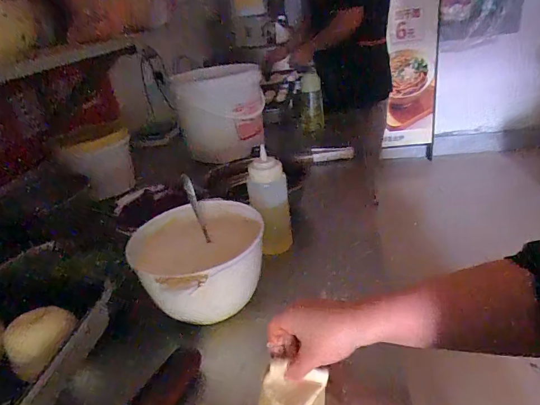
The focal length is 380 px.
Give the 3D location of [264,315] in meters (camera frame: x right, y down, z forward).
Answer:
(-0.008, 0.158, 0.524)

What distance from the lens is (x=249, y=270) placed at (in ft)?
1.604

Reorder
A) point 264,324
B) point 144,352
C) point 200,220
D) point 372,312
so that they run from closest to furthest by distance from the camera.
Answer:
point 372,312 < point 144,352 < point 264,324 < point 200,220

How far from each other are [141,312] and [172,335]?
0.050 m

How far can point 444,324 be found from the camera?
36.0 cm

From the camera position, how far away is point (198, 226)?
58.8cm

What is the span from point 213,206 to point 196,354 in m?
0.223

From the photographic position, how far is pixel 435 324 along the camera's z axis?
36.1 cm

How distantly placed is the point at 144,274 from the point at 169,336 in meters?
0.087

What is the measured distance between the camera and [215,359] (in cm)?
46.7

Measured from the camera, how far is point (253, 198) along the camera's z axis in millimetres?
628

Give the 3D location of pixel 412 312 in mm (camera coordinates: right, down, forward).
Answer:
(140, 109, 369)

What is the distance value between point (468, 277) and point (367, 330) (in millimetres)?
112

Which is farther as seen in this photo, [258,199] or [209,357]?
[258,199]

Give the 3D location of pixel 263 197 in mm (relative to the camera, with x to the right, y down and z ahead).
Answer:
(-11, -8, 622)

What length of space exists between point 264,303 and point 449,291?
257mm

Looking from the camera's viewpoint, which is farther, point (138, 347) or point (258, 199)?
point (258, 199)

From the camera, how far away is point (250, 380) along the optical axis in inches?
18.02

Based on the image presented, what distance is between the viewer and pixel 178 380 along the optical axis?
1.447 feet

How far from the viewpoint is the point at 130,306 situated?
48.1cm

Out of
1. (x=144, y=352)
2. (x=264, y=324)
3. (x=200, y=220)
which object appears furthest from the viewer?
(x=200, y=220)

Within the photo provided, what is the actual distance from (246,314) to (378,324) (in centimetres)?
20.2

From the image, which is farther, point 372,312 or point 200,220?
point 200,220
